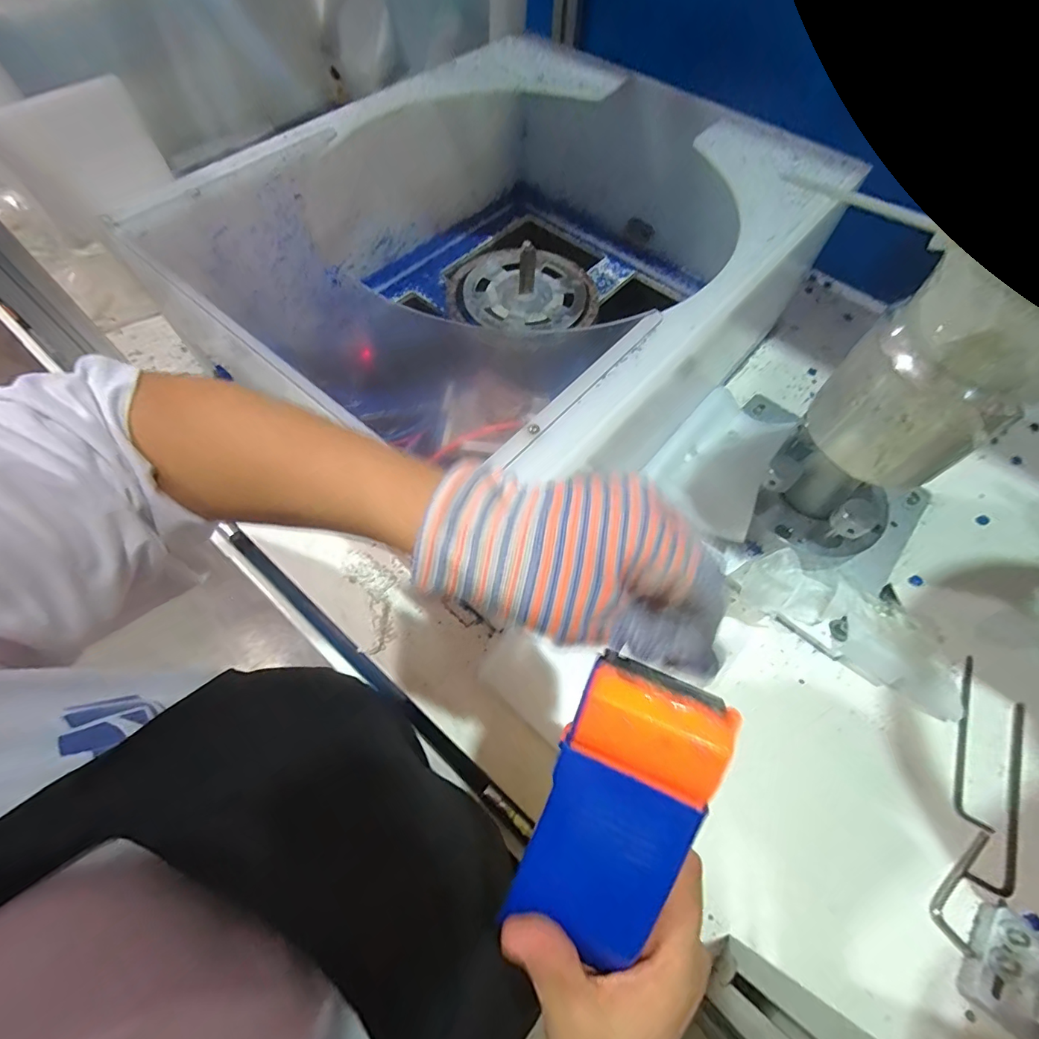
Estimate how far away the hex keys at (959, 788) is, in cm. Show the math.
Edge pixels: (972, 657), (935, 923)
Physical size ≈ 22.2 cm
Apparent size = √((972 − 935)² + (923 − 657)²) = 269 px
Focal length ≈ 480 px
Distance = focal length × physical size ÷ apparent size = 480 × 22.2 ÷ 269 = 39.6 cm
